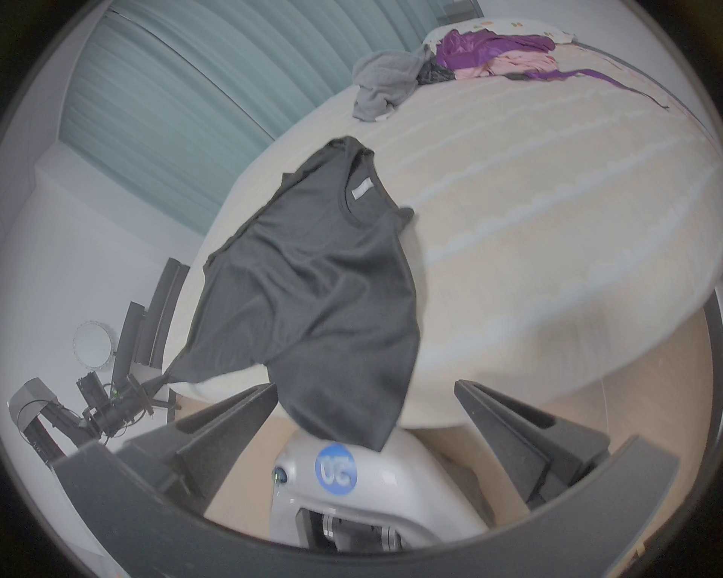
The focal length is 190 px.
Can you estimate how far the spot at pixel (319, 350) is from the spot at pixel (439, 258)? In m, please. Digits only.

0.137

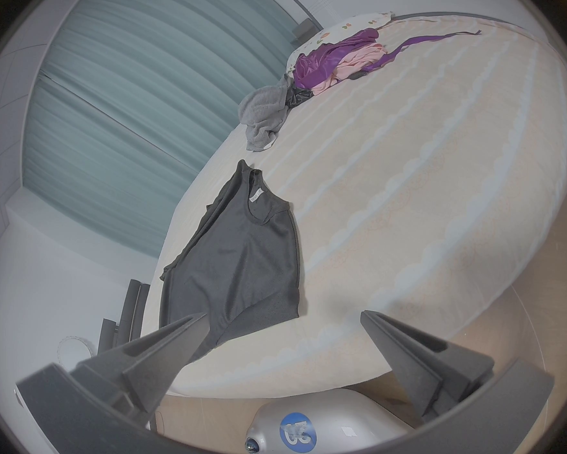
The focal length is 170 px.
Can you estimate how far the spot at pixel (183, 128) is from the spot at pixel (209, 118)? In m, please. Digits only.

0.257

